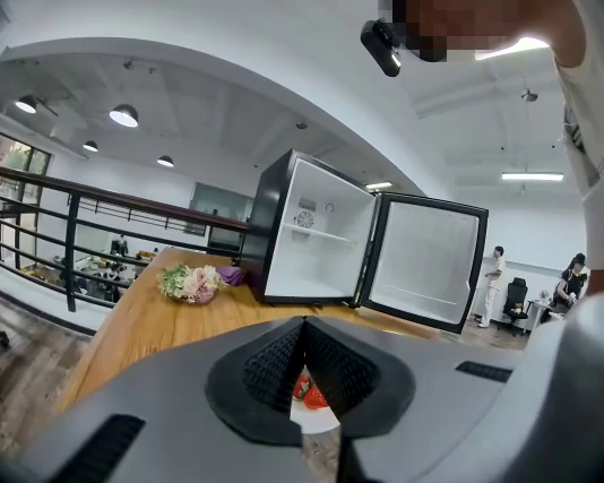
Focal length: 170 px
Pixel [167, 132] is at a depth of 3.218 m.
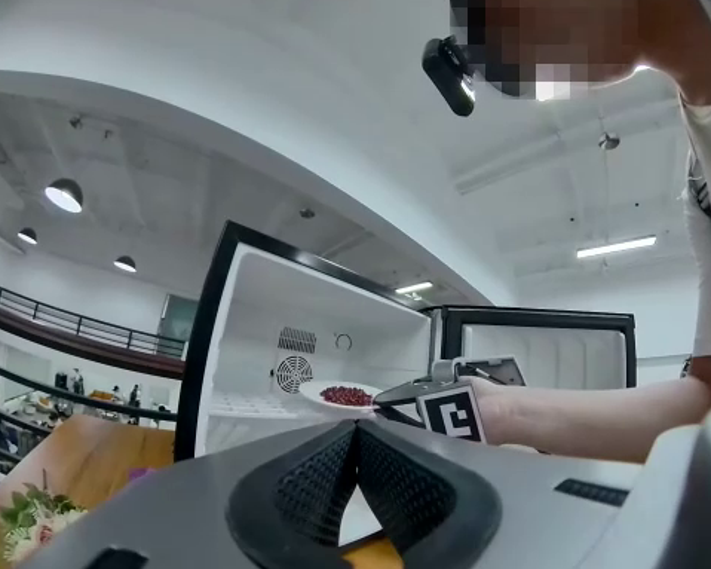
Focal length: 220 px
Pixel [546, 296] is at a depth of 3.845 m.
